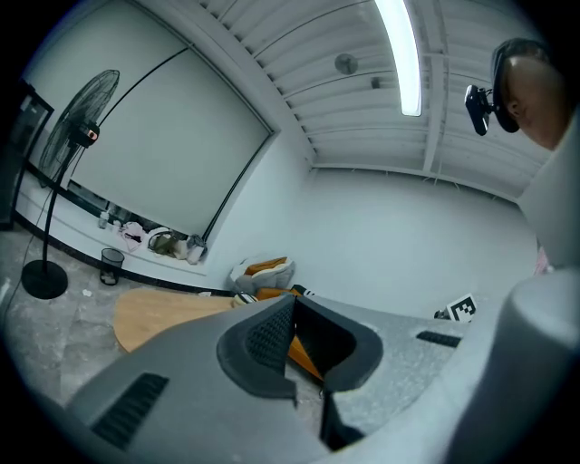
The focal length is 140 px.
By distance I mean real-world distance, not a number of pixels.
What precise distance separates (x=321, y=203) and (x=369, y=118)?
1443mm

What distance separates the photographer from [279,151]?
6.299 feet

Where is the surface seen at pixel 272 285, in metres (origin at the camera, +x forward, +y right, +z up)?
(1.511, -0.240, -0.627)

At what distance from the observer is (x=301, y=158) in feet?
7.606

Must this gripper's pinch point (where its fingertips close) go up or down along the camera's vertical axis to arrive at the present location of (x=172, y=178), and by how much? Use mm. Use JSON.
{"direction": "up", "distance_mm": 629}

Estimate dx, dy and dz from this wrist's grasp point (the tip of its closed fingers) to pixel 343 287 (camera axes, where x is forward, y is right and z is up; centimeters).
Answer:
(150.5, 62.6, -67.2)

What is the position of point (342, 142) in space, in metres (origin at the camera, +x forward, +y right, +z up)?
(1.945, 0.799, 1.444)

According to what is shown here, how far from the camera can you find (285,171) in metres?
2.140

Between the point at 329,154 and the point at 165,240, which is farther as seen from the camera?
the point at 329,154

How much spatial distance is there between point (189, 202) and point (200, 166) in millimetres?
457

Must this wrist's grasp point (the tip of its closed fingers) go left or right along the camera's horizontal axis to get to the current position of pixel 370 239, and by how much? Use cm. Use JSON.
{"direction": "right", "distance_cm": 100.2}

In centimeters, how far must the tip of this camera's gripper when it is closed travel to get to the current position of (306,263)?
192.5

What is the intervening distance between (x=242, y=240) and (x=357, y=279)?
1.612 meters

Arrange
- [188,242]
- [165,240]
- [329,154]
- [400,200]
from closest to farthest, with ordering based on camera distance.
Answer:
1. [165,240]
2. [188,242]
3. [400,200]
4. [329,154]

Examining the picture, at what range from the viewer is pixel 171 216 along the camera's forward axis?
128.3 centimetres

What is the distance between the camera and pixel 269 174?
75.23 inches

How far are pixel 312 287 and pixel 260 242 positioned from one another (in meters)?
1.037

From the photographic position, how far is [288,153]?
81.18 inches

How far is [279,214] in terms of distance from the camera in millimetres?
2281

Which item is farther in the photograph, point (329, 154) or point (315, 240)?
point (329, 154)

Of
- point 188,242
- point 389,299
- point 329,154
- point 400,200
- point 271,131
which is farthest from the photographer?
point 329,154

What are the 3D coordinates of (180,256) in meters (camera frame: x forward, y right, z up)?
(1.271, -1.258, -0.292)

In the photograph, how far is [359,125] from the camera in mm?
1513

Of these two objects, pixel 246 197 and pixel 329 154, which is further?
pixel 329 154

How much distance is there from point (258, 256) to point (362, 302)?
5.260ft

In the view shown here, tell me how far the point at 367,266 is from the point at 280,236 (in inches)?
57.16

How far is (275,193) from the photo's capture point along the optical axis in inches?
82.25
